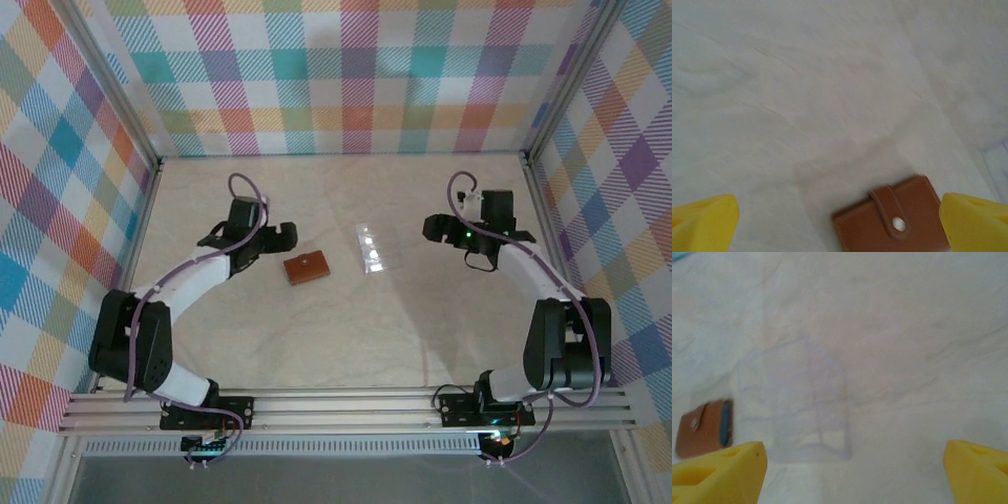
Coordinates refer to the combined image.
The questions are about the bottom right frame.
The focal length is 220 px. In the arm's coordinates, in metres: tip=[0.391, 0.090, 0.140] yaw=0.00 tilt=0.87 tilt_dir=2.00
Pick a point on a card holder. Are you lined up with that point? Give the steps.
Card holder: at (700, 428)
Spot straight below the gripper: (917, 445)
Error right in the picture ≈ -0.307 m
Error up in the picture ≈ 0.022 m
Picture right, in the arm's axes = (cos(yaw), sin(yaw)) = (cos(0.00), sin(0.00)) = (1.000, 0.000)
Picture up, in the arm's axes = (-sin(yaw), cos(yaw)) = (0.000, 1.000)
Move = error right × picture right + error up × picture up = -0.307 × (1.000, 0.000) + 0.022 × (0.000, 1.000) = (-0.307, 0.022) m
Goal = tip + move = (0.391, 0.090) + (-0.307, 0.022) = (0.084, 0.112) m
Length of the move = √((-0.307)² + 0.022²) = 0.308 m
Lined up (within 0.02 m)? 0.308 ≥ 0.02, so no
